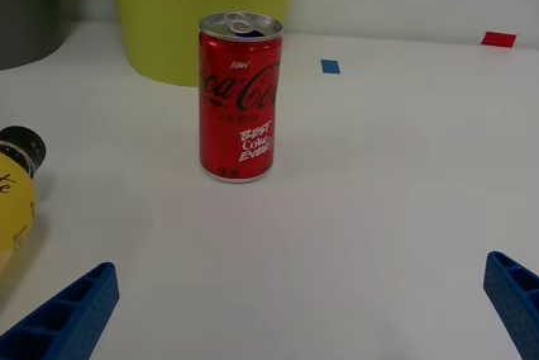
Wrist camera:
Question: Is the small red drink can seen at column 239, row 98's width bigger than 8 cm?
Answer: no

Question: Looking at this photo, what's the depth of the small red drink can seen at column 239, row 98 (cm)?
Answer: around 30 cm

